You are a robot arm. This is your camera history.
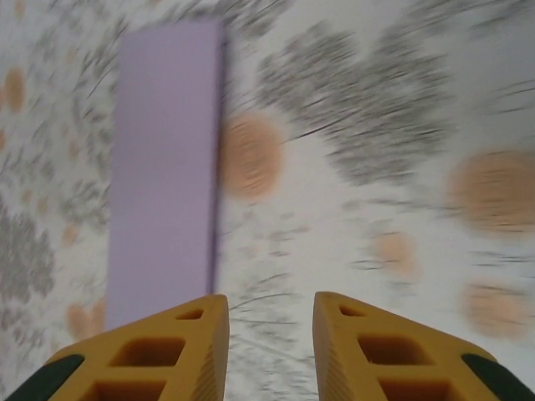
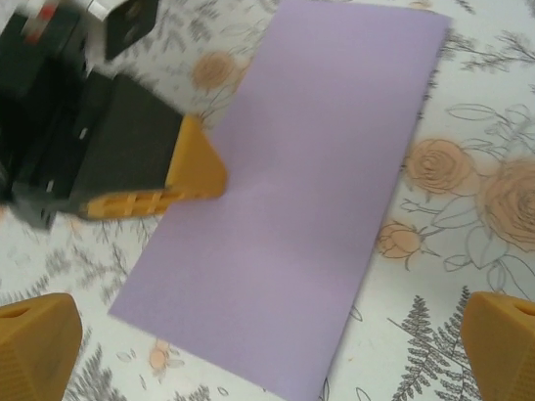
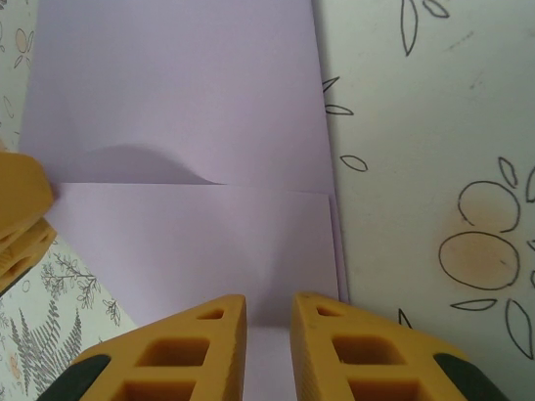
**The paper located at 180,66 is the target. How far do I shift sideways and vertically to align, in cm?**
Left by 2.4 centimeters and up by 5.2 centimeters

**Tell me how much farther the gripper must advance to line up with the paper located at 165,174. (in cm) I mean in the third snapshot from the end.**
About 12.8 centimeters

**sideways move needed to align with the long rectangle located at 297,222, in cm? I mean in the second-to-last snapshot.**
Right by 1.4 centimeters

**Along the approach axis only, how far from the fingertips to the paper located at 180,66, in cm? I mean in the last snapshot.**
About 3.5 centimeters

